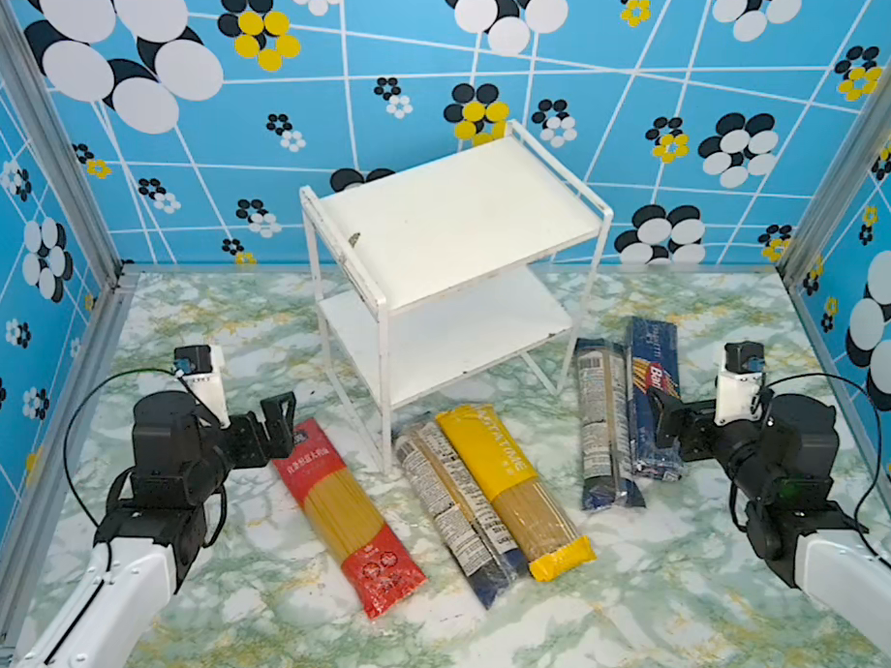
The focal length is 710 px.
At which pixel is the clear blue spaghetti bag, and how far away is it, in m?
(436, 474), 0.942 m
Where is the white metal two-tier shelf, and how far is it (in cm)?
(434, 271), 76.6 cm
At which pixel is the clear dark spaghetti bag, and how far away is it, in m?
(604, 477), 0.938 m
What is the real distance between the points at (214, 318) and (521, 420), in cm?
51.7
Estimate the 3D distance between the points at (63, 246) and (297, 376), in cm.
43.2
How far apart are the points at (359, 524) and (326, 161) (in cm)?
55.2
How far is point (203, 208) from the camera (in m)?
1.17
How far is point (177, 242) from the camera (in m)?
1.23
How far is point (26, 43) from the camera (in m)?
0.95
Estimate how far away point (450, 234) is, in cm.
79.9
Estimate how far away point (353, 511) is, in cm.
91.6
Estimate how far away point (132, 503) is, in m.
0.66
